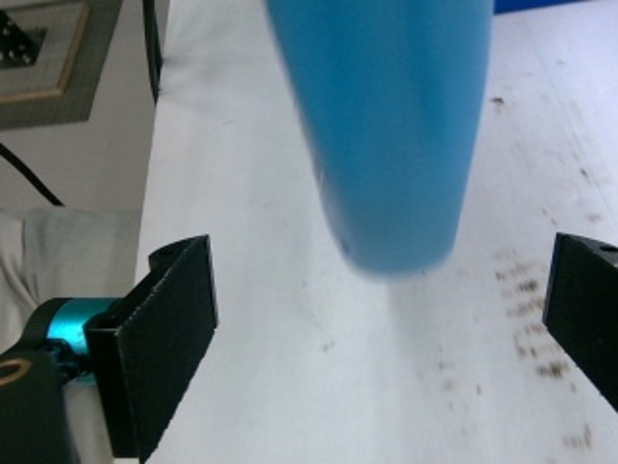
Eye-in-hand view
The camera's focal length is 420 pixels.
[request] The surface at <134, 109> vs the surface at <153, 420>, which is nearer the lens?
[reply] surface at <153, 420>
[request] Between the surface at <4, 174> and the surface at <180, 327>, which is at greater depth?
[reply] surface at <4, 174>
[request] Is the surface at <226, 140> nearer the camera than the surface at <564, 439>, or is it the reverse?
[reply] surface at <564, 439>
